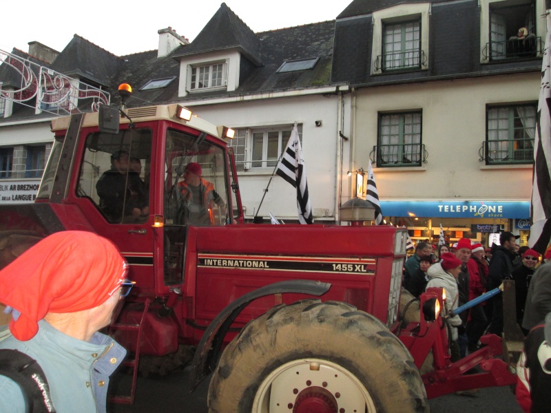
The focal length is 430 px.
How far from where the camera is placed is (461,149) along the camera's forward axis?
11.0 m

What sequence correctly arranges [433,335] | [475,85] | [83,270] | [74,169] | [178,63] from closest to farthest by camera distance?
[83,270] → [433,335] → [74,169] → [475,85] → [178,63]

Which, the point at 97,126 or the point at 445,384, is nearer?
the point at 445,384

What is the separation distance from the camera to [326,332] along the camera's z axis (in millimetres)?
2473

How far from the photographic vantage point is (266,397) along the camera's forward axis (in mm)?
2668

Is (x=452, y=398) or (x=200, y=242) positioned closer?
(x=200, y=242)

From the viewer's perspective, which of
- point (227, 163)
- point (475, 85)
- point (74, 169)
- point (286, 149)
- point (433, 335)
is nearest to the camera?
point (433, 335)

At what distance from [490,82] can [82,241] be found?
11.7m

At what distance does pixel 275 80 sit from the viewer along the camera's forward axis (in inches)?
527

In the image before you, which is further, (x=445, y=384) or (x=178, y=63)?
(x=178, y=63)

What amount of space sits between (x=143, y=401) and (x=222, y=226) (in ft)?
6.41

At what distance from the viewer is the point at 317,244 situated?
3158 millimetres

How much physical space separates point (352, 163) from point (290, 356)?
31.7ft

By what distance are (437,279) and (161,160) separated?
3.24m

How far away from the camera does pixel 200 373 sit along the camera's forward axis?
3035 millimetres

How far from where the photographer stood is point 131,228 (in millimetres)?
3578

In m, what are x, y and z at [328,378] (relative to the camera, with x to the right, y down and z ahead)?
(0.32, 1.02, 2.54)

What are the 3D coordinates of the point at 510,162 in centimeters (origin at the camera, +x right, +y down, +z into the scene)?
(584, -110, 1067)

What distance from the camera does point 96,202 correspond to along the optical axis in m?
3.79

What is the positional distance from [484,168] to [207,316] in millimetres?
9422

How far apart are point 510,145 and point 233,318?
10130 millimetres

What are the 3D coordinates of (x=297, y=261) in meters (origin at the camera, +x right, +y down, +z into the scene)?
(0.17, 0.42, 3.22)

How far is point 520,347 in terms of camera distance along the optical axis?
319 cm
